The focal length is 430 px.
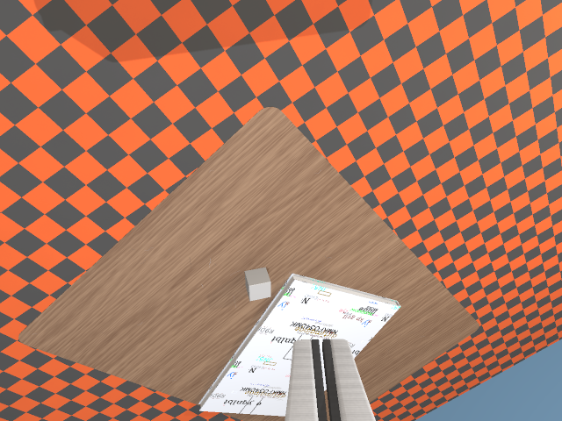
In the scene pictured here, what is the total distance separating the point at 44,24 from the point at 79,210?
5.09 inches

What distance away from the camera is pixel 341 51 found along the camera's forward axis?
0.970 ft

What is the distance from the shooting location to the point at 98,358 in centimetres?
40.8

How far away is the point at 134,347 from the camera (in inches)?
16.25

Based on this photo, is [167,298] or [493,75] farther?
[167,298]

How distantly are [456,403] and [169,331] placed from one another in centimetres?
67.4

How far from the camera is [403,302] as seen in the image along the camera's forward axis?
19.12 inches

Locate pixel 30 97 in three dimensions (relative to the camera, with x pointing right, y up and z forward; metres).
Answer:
(-0.154, 0.069, 0.261)

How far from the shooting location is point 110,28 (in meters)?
0.251

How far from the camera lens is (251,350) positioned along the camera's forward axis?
44.8 centimetres

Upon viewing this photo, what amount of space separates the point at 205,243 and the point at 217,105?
0.122m

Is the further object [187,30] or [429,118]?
[429,118]

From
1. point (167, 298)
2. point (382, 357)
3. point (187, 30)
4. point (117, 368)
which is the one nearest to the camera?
point (187, 30)

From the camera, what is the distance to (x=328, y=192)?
365mm

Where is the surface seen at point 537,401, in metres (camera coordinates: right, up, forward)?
(0.467, -0.347, 0.774)

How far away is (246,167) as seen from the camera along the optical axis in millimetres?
329

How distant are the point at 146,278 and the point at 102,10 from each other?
212mm
